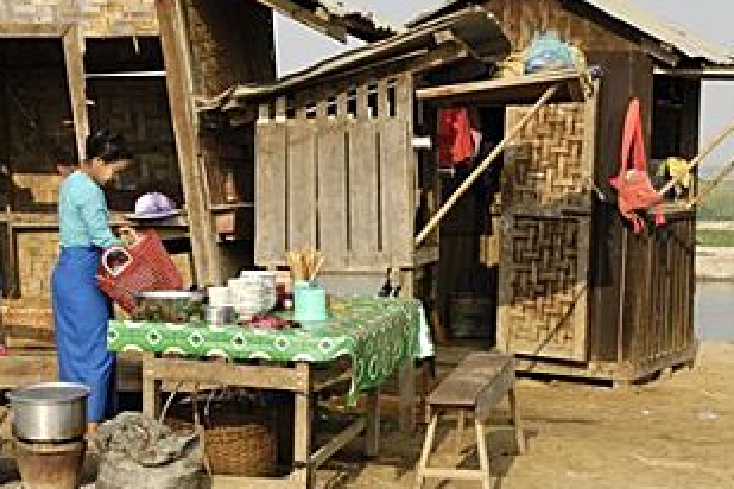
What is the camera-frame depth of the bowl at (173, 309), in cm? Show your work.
Edges: (134, 307), (203, 306)
Real size across the view: about 31.2 cm
Size in pixels = sqrt((203 - 134)^2 + (307 - 306)^2) = 69 px
Focal length: about 1320 px
Depth = focal length * real size / size in pixels = 1320 * 31.2 / 69 = 596.9 cm
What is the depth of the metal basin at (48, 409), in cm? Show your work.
Edges: (9, 410), (88, 410)
Real size across the view: about 36.3 cm
Size in pixels = 88 - 9 = 79 px
Depth = focal length * real size / size in pixels = 1320 * 36.3 / 79 = 606.5 cm
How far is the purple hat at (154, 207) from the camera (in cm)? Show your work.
Edges: (132, 210), (179, 210)
Real size across the view: about 30.5 cm
Size in pixels = 179 - 132 = 47 px
Depth = focal length * real size / size in pixels = 1320 * 30.5 / 47 = 856.6 cm
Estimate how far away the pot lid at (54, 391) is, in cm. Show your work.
Edges: (9, 391), (90, 392)
Real size across the view: about 37.7 cm
Size in pixels = sqrt((90 - 9)^2 + (392 - 391)^2) = 81 px
Depth = focal length * real size / size in pixels = 1320 * 37.7 / 81 = 614.4 cm
